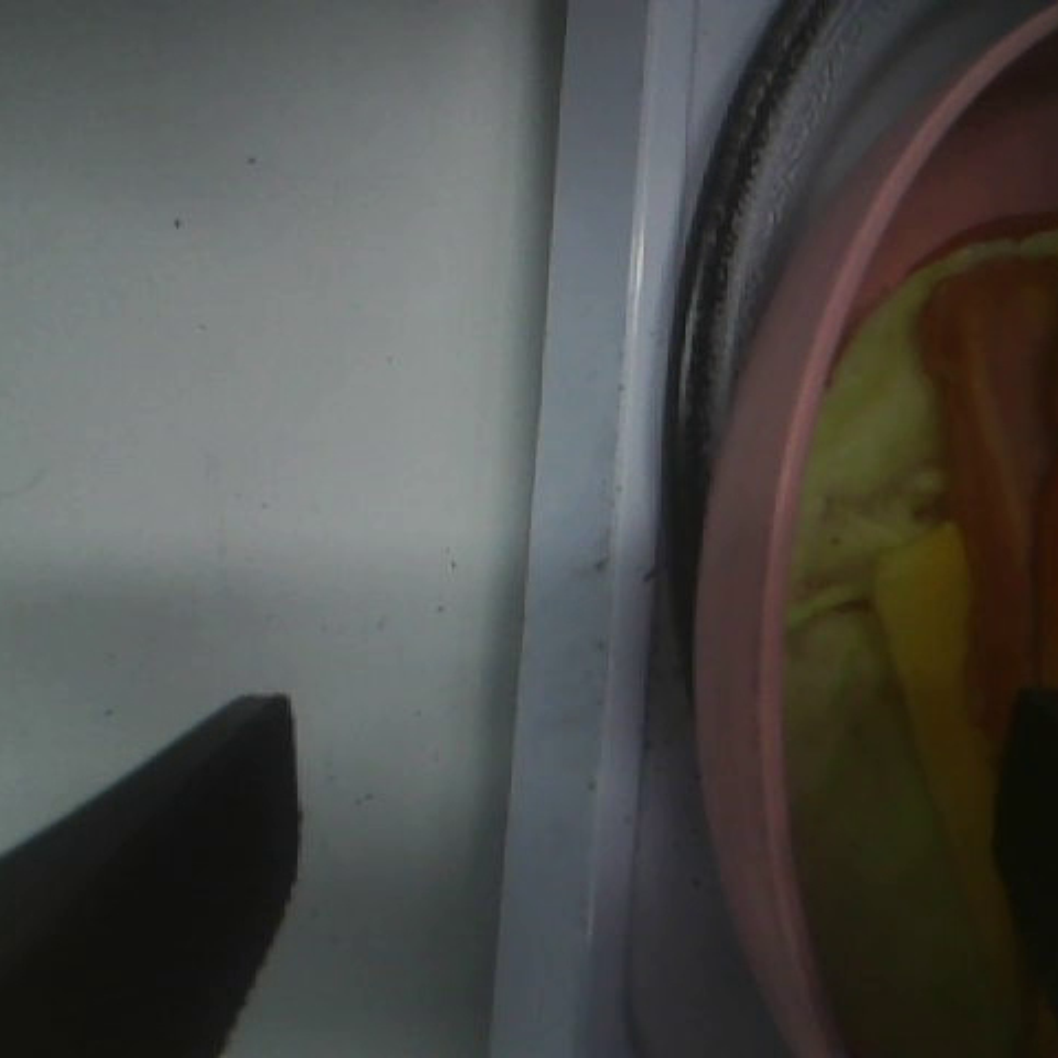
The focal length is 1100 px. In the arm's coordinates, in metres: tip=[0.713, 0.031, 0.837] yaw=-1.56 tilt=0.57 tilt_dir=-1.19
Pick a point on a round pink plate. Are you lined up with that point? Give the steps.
Round pink plate: at (739, 728)
Where the gripper would land: (379, 586)
Gap right in the image ≈ 0.018 m
Gap up in the image ≈ -0.001 m
Image right, in the arm's axes = (cos(yaw), sin(yaw)) = (cos(-1.56), sin(-1.56)) = (0.011, -1.000)
Image up, in the arm's axes = (-sin(yaw), cos(yaw)) = (1.000, 0.011)
Move = gap right × image right + gap up × image up = 0.018 × (0.011, -1.000) + (-0.001) × (1.000, 0.011) = (-0.001, -0.018) m
New position = tip + move = (0.713, 0.031) + (-0.001, -0.018) = (0.712, 0.013) m
Length of the move = √((-0.001)² + (-0.018)²) = 0.018 m
Lined up (within 0.02 m)? 0.018 < 0.02, so yes
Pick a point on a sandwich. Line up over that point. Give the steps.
Sandwich: at (984, 660)
Where the gripper would land: (379, 586)
Gap right in the image ≈ 0.064 m
Gap up in the image ≈ -0.001 m
Image right, in the arm's axes = (cos(yaw), sin(yaw)) = (cos(-1.56), sin(-1.56)) = (0.011, -1.000)
Image up, in the arm's axes = (-sin(yaw), cos(yaw)) = (1.000, 0.011)
Move = gap right × image right + gap up × image up = 0.064 × (0.011, -1.000) + (-0.001) × (1.000, 0.011) = (0.000, -0.064) m
New position = tip + move = (0.713, 0.031) + (0.000, -0.064) = (0.713, -0.033) m
Length of the move = √(0.000² + (-0.064)²) = 0.064 m
Lined up already (within 0.02 m)? 0.064 ≥ 0.02, so no
